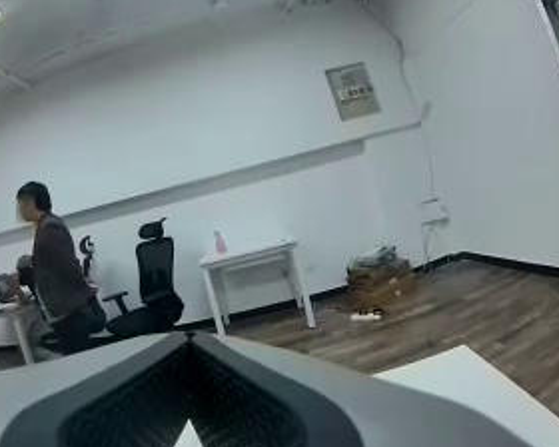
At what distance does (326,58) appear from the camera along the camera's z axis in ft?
8.22

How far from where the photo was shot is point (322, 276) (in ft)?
8.77

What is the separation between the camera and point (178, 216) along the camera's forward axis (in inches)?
97.70

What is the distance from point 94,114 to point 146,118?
0.52m

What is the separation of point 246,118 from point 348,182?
1029 millimetres

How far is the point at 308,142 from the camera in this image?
253.0 cm

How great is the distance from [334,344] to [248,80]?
7.041ft

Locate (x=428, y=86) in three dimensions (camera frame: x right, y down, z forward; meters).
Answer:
(1.316, -1.116, 2.408)

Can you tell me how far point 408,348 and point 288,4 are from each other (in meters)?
2.77

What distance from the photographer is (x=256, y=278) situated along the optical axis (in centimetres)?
262.3

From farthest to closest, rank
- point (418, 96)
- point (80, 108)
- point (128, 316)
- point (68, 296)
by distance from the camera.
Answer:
1. point (418, 96)
2. point (80, 108)
3. point (128, 316)
4. point (68, 296)

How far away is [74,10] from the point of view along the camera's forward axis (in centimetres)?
168.6

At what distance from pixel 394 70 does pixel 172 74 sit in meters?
2.02

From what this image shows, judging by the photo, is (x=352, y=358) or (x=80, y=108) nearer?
(x=352, y=358)

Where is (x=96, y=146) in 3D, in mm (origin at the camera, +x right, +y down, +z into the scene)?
(-1603, -680, 2269)

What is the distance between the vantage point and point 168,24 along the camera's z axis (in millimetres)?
2192

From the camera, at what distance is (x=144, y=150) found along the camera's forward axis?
7.677ft

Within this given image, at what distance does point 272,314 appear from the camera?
2.63 m

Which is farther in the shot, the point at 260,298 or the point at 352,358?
the point at 260,298

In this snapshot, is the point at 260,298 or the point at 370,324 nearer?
the point at 370,324

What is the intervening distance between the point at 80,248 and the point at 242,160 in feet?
5.09

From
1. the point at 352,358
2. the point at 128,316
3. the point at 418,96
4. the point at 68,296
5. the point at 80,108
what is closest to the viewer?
the point at 68,296

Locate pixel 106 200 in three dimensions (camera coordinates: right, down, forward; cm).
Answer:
(-149.9, -18.5, 232.3)
